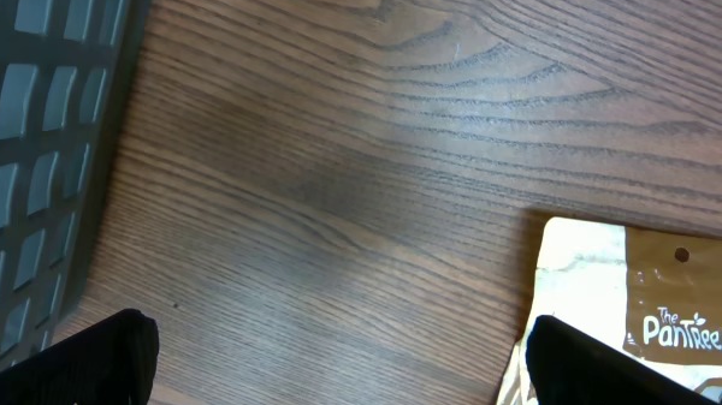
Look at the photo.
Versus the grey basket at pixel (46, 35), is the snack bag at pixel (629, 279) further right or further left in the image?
right

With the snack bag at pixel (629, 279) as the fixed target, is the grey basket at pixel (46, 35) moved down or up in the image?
down

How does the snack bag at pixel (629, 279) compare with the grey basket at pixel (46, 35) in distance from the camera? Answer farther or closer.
farther

